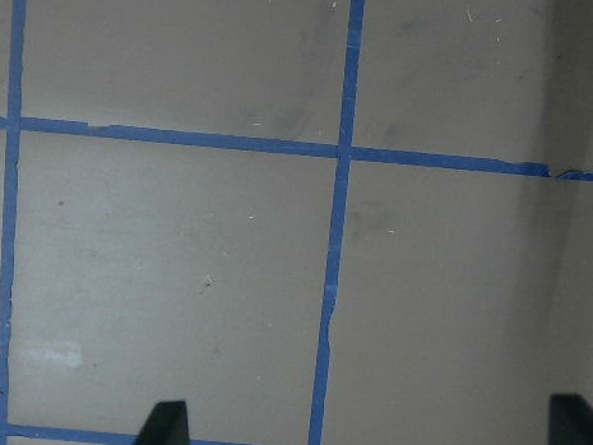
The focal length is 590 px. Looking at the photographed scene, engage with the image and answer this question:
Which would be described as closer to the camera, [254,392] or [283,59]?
[283,59]

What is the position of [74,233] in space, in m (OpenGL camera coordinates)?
(-0.166, -0.008, -0.452)

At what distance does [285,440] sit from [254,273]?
0.447 feet

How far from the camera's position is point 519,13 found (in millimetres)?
418

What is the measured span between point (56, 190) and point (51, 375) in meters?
0.144

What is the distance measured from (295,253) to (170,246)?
94 mm

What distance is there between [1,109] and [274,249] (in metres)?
0.225

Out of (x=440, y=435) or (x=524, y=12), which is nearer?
(x=524, y=12)

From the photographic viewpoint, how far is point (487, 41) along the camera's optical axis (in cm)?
42.1

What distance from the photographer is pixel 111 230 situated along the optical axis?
451mm

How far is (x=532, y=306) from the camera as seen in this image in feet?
1.479

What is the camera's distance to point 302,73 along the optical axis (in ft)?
1.407

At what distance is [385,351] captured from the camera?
1.507 ft

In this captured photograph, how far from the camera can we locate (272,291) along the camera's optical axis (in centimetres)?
45.5

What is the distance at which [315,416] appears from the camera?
0.469 meters

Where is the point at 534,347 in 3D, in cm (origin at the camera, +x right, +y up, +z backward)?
(18.5, -9.7, -45.6)

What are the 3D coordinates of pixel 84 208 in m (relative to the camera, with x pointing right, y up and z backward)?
(-0.158, 0.011, -0.449)

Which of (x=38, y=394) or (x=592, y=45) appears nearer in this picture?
(x=592, y=45)

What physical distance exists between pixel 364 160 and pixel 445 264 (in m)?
0.101

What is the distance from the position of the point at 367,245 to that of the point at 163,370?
0.185 meters

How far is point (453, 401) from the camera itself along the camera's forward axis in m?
0.464
